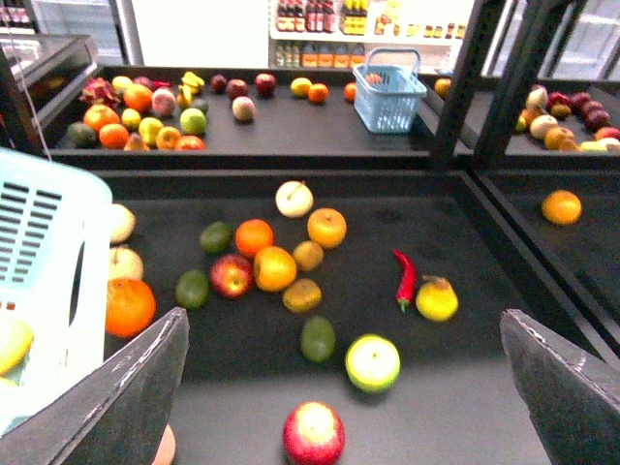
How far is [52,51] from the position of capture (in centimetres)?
158.3

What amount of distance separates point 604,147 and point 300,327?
4.426 ft

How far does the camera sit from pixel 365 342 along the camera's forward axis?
2.009 ft

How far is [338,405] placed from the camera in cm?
59.1

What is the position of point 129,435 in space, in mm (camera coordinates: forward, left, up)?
(74, 35, -39)

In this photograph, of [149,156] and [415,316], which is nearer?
[415,316]

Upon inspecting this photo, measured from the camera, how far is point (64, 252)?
18.30 inches

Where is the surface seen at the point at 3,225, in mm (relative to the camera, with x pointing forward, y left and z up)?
(434, 349, 14)

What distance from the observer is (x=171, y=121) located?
1.467 m

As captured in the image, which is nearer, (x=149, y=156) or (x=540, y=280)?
(x=540, y=280)

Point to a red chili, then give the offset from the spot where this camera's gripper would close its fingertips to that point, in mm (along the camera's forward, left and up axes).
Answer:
(403, 279), offset (700, -185, -65)

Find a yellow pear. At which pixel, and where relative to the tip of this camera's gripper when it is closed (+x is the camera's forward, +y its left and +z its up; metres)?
(436, 297), offset (0.616, -0.227, -0.091)

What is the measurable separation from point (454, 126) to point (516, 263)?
0.412 m

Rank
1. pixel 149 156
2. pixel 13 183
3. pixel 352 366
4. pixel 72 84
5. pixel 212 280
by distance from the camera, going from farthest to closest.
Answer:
pixel 72 84, pixel 149 156, pixel 212 280, pixel 352 366, pixel 13 183

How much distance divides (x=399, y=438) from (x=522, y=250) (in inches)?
19.99

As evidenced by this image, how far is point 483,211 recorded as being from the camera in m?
0.961

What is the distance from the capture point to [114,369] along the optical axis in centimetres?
7.6

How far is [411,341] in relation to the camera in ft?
2.289

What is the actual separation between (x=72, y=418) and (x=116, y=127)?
51.59 inches
